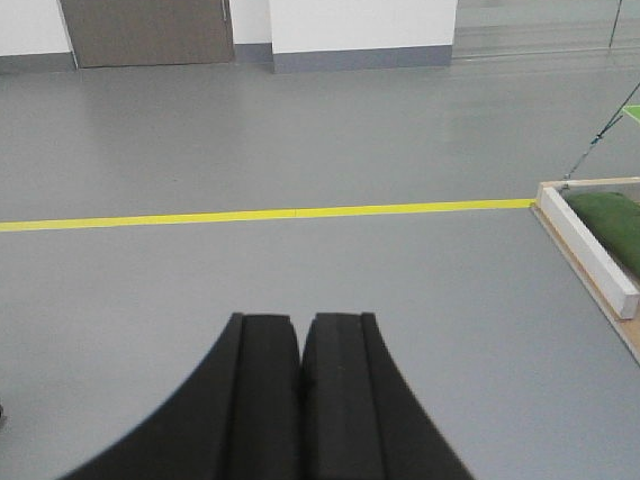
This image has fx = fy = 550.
1. From where this photo was taken, how far away is pixel (284, 66), in feet? Number only.
9.7
2. From where this photo was taken, how far away is pixel (68, 335), in feet? Number only.
4.6
3. Which is closest to the camera between pixel (160, 96) and pixel (134, 184)?
pixel (134, 184)
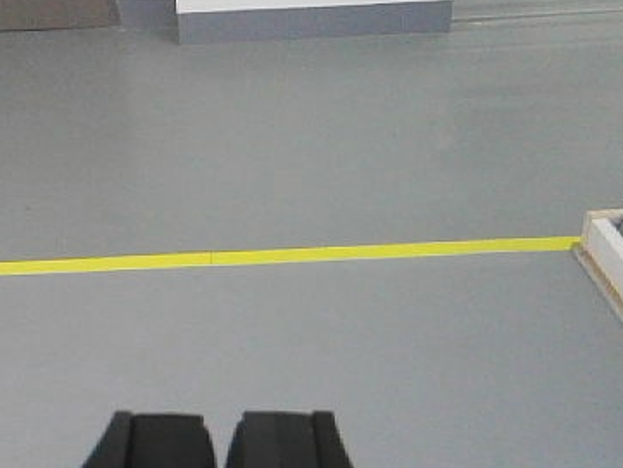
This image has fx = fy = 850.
4. From where this photo was taken, how far away is pixel (283, 444), in feet? Number only.
0.4
5. From where this photo was taken, how far away is pixel (69, 353), in feet? Number only.
5.0
6. Which is closest to the camera between pixel (228, 268) and pixel (328, 163)?
pixel (228, 268)
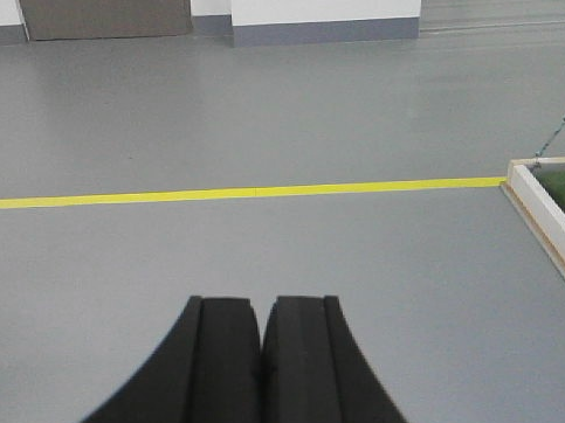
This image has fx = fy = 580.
7. From where this photo was taken, how far away is pixel (332, 26), in feet? Number only.
9.6
8. From where this photo was taken, how far away is pixel (112, 126), in feet? Number only.
7.4
9. Which is closest to the camera between pixel (373, 111) and pixel (247, 378)?
pixel (247, 378)
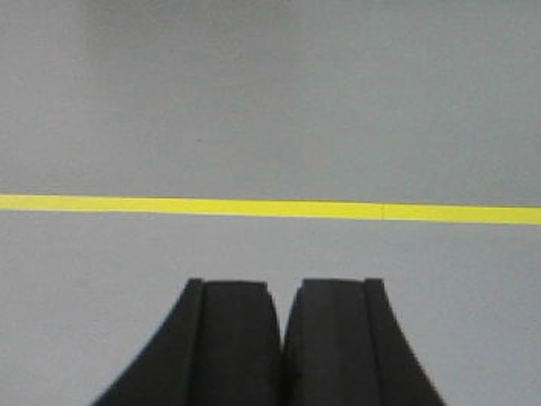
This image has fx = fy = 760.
10. From where this photo was taken, how far away is pixel (420, 31), in feet? Number only.
7.4
11. From where this photo was taken, how far away is pixel (441, 214), in feet? Number only.
5.1
12. Which is closest to the camera between pixel (395, 51) and pixel (531, 153)?
pixel (531, 153)
